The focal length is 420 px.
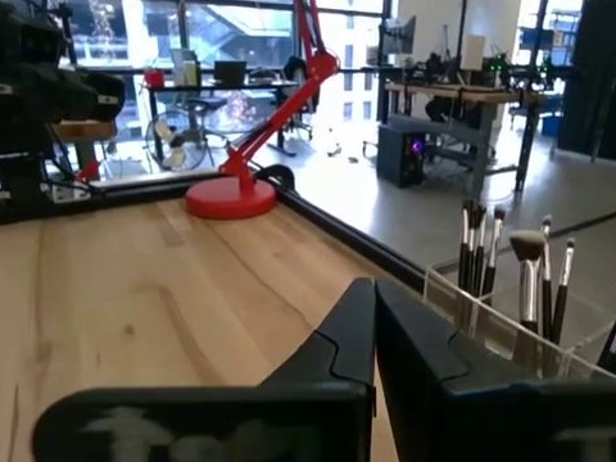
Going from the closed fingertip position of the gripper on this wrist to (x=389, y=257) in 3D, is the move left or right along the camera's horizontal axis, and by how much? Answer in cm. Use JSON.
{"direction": "right", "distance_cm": 7.8}

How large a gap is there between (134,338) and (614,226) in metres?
3.295

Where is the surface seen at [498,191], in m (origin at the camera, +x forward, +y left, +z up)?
(3.459, -1.637, 0.335)

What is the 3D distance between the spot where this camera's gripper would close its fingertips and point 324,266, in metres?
0.399

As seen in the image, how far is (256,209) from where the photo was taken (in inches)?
26.11

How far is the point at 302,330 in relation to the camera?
39.0cm

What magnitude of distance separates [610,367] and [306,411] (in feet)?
0.944

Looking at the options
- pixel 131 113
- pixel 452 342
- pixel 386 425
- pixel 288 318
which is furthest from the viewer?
pixel 131 113

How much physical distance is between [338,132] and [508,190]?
94.25 inches

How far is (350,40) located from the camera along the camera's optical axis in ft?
16.607

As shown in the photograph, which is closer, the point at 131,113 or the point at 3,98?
the point at 3,98

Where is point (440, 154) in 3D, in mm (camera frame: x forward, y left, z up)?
(3633, -1185, 679)

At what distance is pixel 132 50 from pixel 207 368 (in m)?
4.884

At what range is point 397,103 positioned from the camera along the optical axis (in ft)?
13.266

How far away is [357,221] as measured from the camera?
2.926 meters

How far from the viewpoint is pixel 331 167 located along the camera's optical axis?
14.084ft

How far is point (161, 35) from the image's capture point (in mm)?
4509

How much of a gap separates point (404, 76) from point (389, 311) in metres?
4.100

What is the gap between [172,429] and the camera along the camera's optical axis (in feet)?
0.115

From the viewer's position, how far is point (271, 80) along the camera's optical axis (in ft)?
16.116

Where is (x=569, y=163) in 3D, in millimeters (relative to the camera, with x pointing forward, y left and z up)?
(4329, -2857, 736)

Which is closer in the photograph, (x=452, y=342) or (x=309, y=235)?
(x=452, y=342)

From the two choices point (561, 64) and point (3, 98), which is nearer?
point (3, 98)

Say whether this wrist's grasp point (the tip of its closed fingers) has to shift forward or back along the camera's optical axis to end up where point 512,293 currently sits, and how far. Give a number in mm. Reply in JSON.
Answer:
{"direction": "forward", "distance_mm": 200}

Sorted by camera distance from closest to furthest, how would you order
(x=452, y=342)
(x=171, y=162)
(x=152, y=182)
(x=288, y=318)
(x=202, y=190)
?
(x=452, y=342) < (x=288, y=318) < (x=202, y=190) < (x=152, y=182) < (x=171, y=162)

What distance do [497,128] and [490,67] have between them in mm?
510

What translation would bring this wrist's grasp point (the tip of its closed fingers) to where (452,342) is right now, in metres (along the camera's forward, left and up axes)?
(-0.039, -0.005, -0.001)
